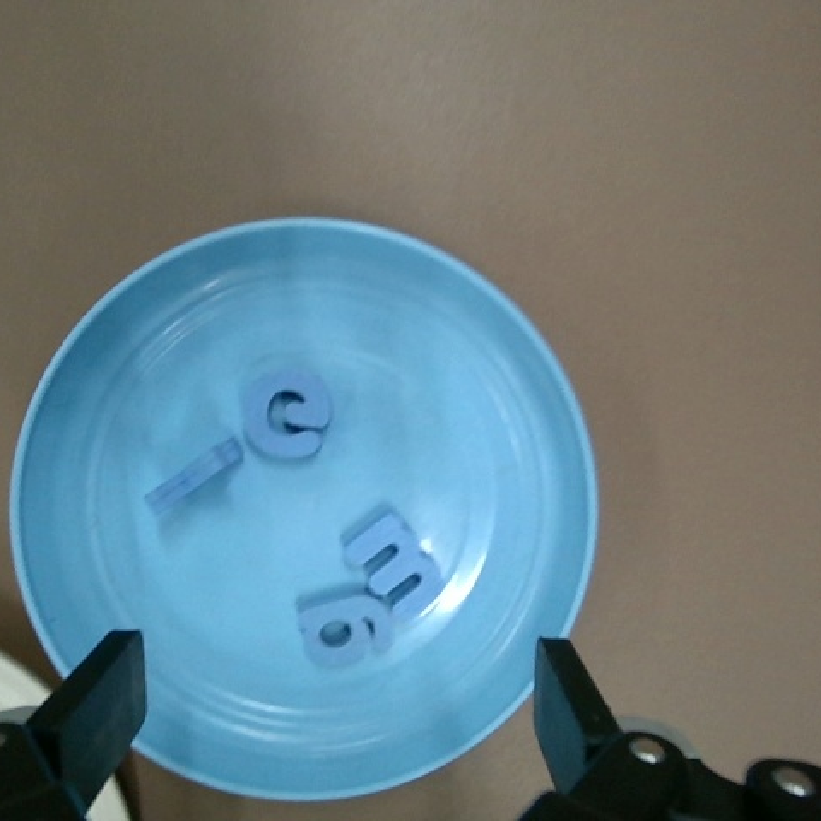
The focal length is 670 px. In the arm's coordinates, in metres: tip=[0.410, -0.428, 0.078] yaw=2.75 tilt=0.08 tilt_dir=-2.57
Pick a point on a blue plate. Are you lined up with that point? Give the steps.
Blue plate: at (455, 431)
Where the gripper would land: (346, 582)
Gap right in the picture ≈ 0.041 m
Gap up in the picture ≈ 0.055 m
Picture right, in the arm's axes = (cos(yaw), sin(yaw)) = (cos(2.75), sin(2.75)) = (-0.924, 0.382)
Picture up, in the arm's axes = (-sin(yaw), cos(yaw)) = (-0.382, -0.924)
Move = gap right × picture right + gap up × picture up = 0.041 × (-0.924, 0.382) + 0.055 × (-0.382, -0.924) = (-0.059, -0.035) m
New position = tip + move = (0.410, -0.428) + (-0.059, -0.035) = (0.351, -0.463) m
Length of the move = √((-0.059)² + (-0.035)²) = 0.069 m
Lined up (within 0.02 m)? 0.069 ≥ 0.02, so no
